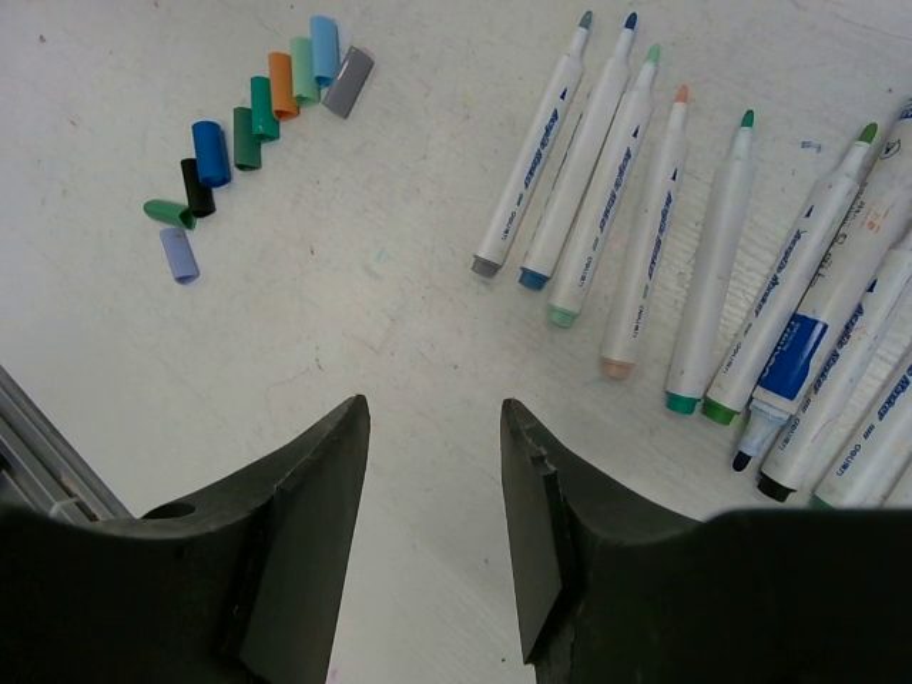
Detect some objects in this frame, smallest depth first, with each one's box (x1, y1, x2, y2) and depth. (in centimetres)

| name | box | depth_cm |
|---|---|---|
| white marker | [732, 100, 912, 472] | 17.8 |
| white marker | [812, 349, 912, 507] | 18.3 |
| white marker | [703, 124, 878, 425] | 18.7 |
| white marker | [758, 234, 912, 502] | 18.9 |
| black marker cap | [757, 473, 794, 503] | 19.5 |
| white marker | [665, 110, 754, 415] | 19.9 |
| green marker cap | [703, 398, 738, 426] | 20.3 |
| green marker cap | [665, 392, 700, 415] | 20.6 |
| white marker | [601, 86, 688, 380] | 21.2 |
| white marker | [519, 13, 637, 291] | 21.5 |
| white marker | [549, 46, 661, 328] | 21.6 |
| white marker | [472, 11, 593, 278] | 22.4 |
| green marker cap | [549, 306, 579, 328] | 22.4 |
| blue marker cap | [519, 268, 550, 291] | 22.8 |
| gray marker cap | [322, 47, 375, 118] | 26.2 |
| blue marker cap | [311, 16, 339, 88] | 26.7 |
| blue marker cap | [192, 121, 231, 188] | 29.2 |
| blue marker cap | [160, 227, 200, 285] | 31.0 |

